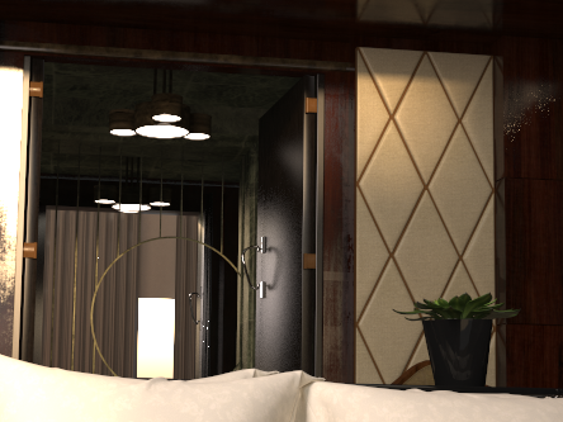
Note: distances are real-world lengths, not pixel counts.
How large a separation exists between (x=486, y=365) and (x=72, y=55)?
110 inches

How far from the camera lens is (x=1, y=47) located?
182 inches

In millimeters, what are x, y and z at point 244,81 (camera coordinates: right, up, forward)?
(-196, 665, 5861)

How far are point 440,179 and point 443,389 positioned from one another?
2544mm

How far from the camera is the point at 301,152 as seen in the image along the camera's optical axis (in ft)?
16.1

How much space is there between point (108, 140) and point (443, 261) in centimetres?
235

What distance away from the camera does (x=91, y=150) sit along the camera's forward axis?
6.46m

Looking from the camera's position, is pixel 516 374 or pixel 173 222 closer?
pixel 516 374

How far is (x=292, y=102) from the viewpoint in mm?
5094

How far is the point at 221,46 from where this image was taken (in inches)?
191

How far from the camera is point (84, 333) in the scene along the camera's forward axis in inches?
247

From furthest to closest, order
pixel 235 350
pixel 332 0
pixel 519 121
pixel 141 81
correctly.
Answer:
pixel 235 350
pixel 141 81
pixel 519 121
pixel 332 0

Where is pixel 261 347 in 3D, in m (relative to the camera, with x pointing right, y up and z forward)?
(-0.09, -0.65, 5.34)

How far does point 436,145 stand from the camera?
482 cm

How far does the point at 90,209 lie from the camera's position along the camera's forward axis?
6.40 m

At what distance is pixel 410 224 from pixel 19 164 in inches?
64.5

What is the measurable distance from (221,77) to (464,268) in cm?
176

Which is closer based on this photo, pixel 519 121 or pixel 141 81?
pixel 519 121

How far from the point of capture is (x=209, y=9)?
4.56 meters

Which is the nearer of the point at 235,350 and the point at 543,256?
the point at 543,256

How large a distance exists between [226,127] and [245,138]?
14 cm

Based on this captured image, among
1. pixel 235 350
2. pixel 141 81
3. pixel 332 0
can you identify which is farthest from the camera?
pixel 235 350

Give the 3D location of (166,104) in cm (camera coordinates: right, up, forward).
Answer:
(-53, 49, 523)
